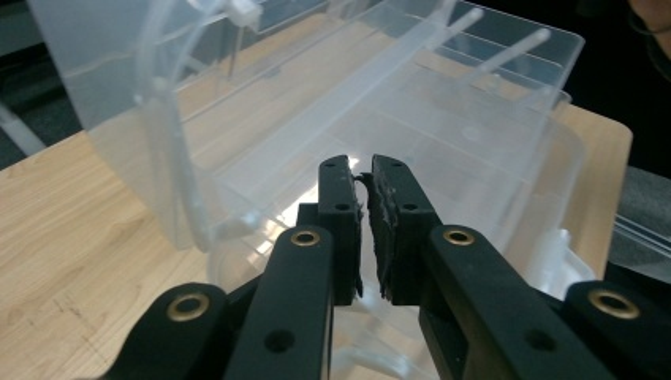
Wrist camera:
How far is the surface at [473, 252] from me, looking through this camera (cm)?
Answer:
7.1 centimetres
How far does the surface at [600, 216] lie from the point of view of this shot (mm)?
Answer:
396 millimetres
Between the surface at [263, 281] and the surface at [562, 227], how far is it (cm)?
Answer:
41.8 centimetres
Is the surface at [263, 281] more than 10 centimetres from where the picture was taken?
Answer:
no
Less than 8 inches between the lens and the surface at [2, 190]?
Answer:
no
